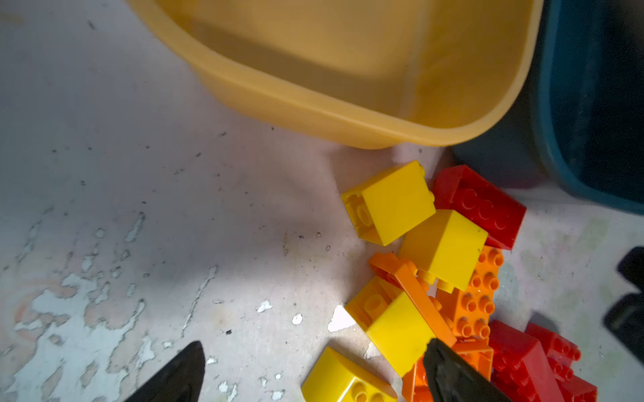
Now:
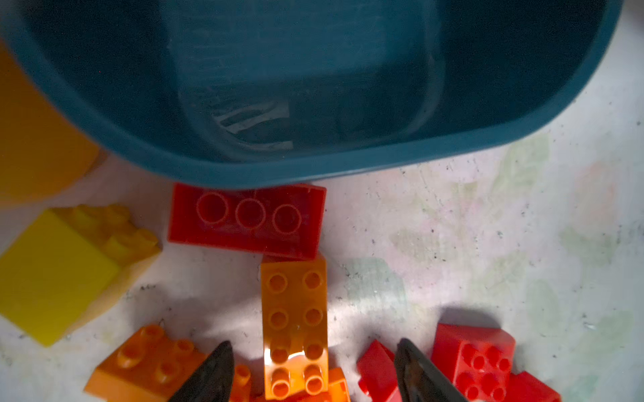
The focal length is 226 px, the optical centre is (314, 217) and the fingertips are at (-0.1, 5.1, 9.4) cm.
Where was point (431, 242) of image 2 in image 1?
[539, 265]
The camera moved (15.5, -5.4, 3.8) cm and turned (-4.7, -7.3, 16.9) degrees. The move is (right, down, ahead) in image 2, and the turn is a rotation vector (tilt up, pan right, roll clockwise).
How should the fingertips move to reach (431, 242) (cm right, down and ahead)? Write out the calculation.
In image 1: (539, 265)
Lens distortion: small
With the camera's turn undone = (539, 265) rotated by (4.7, 7.3, -16.9) degrees = (607, 170)
Shift in x = 607 - 431 = 176 px
Pixels from centre = 607 - 314 = 293 px
Depth = (focal length * move right - pixels from centre * move ahead) / shift = (226 * 15.5 - 293 * 3.8) / 176 = (3503 - 1113.4) / 176 = 2389.6 / 176 = 13.6 cm
Right of the camera = (x - centre x) * depth / focal length = (431 - 314) * 13.6 / 226 = 7.0 cm
Down from the camera = (y - centre y) * depth / focal length = (242 - 217) * 13.6 / 226 = 1.5 cm
Offset = (right, down, depth) - fingertips = (7.0, 1.5, 13.6) - (-0.1, 5.1, 9.4) = (7.1, -3.6, 4.2) cm
Would the fingertips close on that exact spot? no
